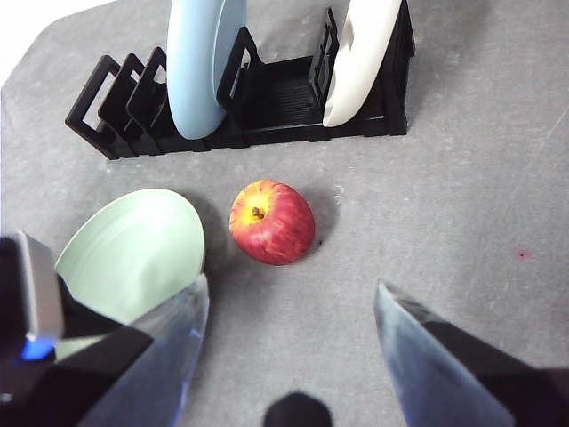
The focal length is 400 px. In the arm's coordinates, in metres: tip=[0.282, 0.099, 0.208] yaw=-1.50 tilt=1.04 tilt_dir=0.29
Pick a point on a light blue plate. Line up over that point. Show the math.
Light blue plate: pixel (205, 62)
Spot straight below the gripper: (386, 403)
Error right in the picture ≈ -0.101 m
Error up in the picture ≈ 0.257 m
Picture right, in the arm's axes = (cos(yaw), sin(yaw)) = (cos(-1.50), sin(-1.50)) = (0.071, -0.997)
Picture up, in the arm's axes = (-sin(yaw), cos(yaw)) = (0.997, 0.071)
Move = error right × picture right + error up × picture up = -0.101 × (0.071, -0.997) + 0.257 × (0.997, 0.071) = (0.249, 0.119) m
Target = tip + move = (0.282, 0.099) + (0.249, 0.119) = (0.531, 0.218) m
Length of the move = √(0.249² + 0.119²) = 0.276 m
Already lined up (within 0.02 m)? 0.276 ≥ 0.02, so no
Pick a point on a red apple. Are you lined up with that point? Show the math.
Red apple: pixel (271, 223)
Spot straight below the gripper: (386, 403)
Error right in the picture ≈ -0.064 m
Error up in the picture ≈ 0.122 m
Picture right, in the arm's axes = (cos(yaw), sin(yaw)) = (cos(-1.50), sin(-1.50)) = (0.071, -0.997)
Picture up, in the arm's axes = (-sin(yaw), cos(yaw)) = (0.997, 0.071)
Move = error right × picture right + error up × picture up = -0.064 × (0.071, -0.997) + 0.122 × (0.997, 0.071) = (0.117, 0.072) m
Target = tip + move = (0.282, 0.099) + (0.117, 0.072) = (0.399, 0.171) m
Length of the move = √(0.117² + 0.072²) = 0.137 m
Lined up (within 0.02 m)? 0.137 ≥ 0.02, so no
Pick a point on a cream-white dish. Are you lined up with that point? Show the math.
Cream-white dish: pixel (364, 53)
Spot straight below the gripper: (386, 403)
Error right in the picture ≈ 0.033 m, ignoring height (the point only appears left of the landing spot because of the viewpoint)
Error up in the picture ≈ 0.201 m
Picture right, in the arm's axes = (cos(yaw), sin(yaw)) = (cos(-1.50), sin(-1.50)) = (0.071, -0.997)
Picture up, in the arm's axes = (-sin(yaw), cos(yaw)) = (0.997, 0.071)
Move = error right × picture right + error up × picture up = 0.033 × (0.071, -0.997) + 0.201 × (0.997, 0.071) = (0.203, -0.019) m
Target = tip + move = (0.282, 0.099) + (0.203, -0.019) = (0.485, 0.080) m
Length of the move = √(0.203² + (-0.019)²) = 0.204 m
Lined up (within 0.02 m)? 0.204 ≥ 0.02, so no
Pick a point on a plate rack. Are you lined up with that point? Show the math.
Plate rack: pixel (276, 99)
Spot straight below the gripper: (386, 403)
Error right in the picture ≈ -0.079 m
Error up in the picture ≈ 0.327 m
Picture right, in the arm's axes = (cos(yaw), sin(yaw)) = (cos(-1.50), sin(-1.50)) = (0.071, -0.997)
Picture up, in the arm's axes = (-sin(yaw), cos(yaw)) = (0.997, 0.071)
Move = error right × picture right + error up × picture up = -0.079 × (0.071, -0.997) + 0.327 × (0.997, 0.071) = (0.320, 0.102) m
Target = tip + move = (0.282, 0.099) + (0.320, 0.102) = (0.602, 0.201) m
Length of the move = √(0.320² + 0.102²) = 0.336 m
Lined up (within 0.02 m)? 0.336 ≥ 0.02, so no
